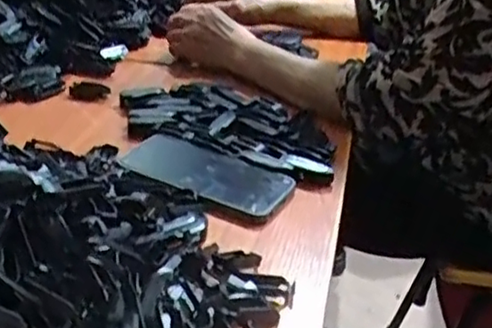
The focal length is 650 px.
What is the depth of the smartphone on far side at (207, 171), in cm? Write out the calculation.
Endpoints: (131, 149), (284, 201)
Actual size ≈ 15.5 cm
Size in pixels = √((284 - 131)² + (201 - 149)²) = 162 px
Distance from the camera = focal length × actual size / size in pixels = 650 × 15.5 / 162 = 62.2 cm
